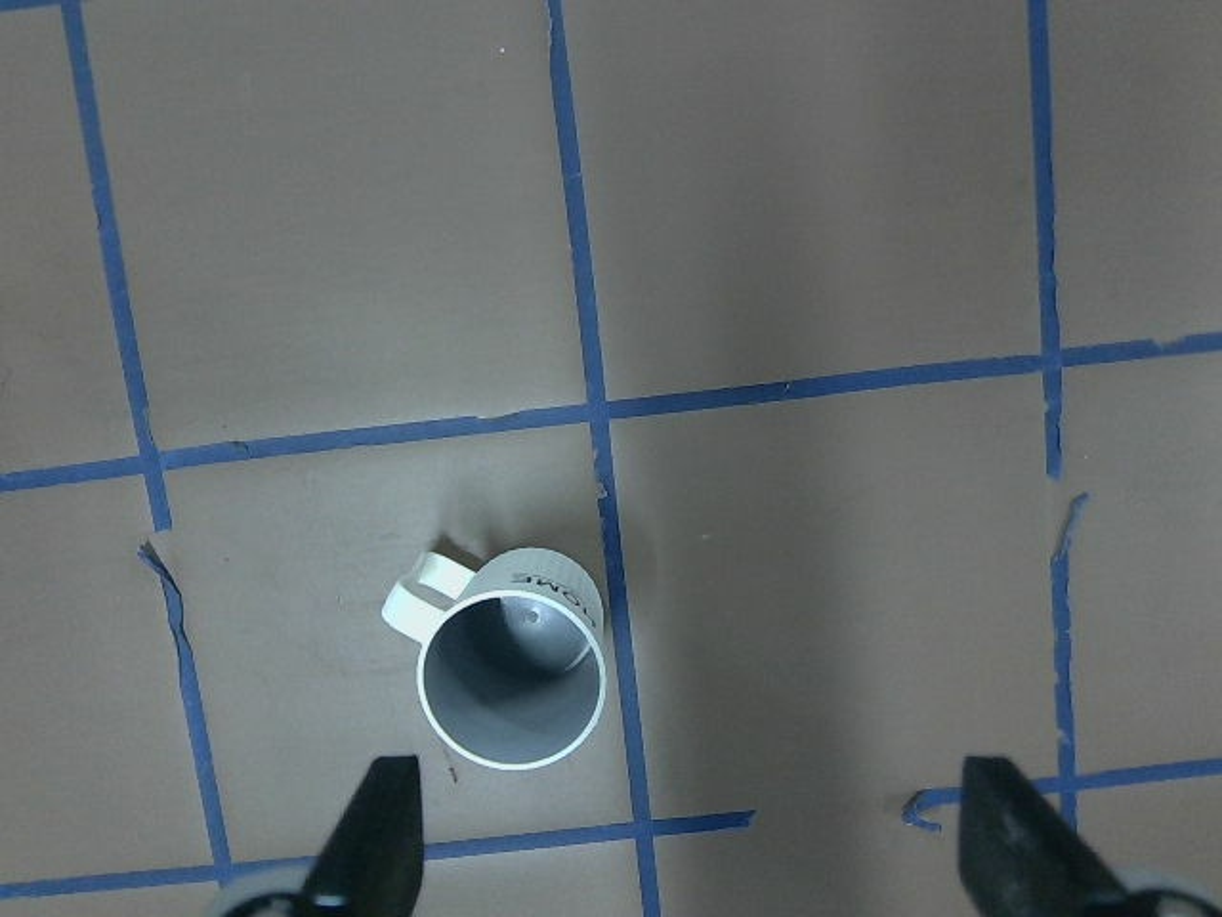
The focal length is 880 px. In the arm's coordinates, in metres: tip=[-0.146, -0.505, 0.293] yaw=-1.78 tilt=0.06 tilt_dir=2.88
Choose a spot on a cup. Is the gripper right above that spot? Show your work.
Cup: pixel (510, 667)
Where the gripper would land: (642, 479)
Error right in the image ≈ -0.069 m
Error up in the image ≈ -0.094 m
Image right, in the arm's axes = (cos(yaw), sin(yaw)) = (cos(-1.78), sin(-1.78)) = (-0.208, -0.978)
Image up, in the arm's axes = (-sin(yaw), cos(yaw)) = (0.978, -0.208)
Move = error right × image right + error up × image up = -0.069 × (-0.208, -0.978) + (-0.094) × (0.978, -0.208) = (-0.078, 0.087) m
New position = tip + move = (-0.146, -0.505) + (-0.078, 0.087) = (-0.224, -0.418) m
Distance to move = √((-0.078)² + 0.087²) = 0.117 m
Lined up (within 0.02 m)? 0.117 ≥ 0.02, so no
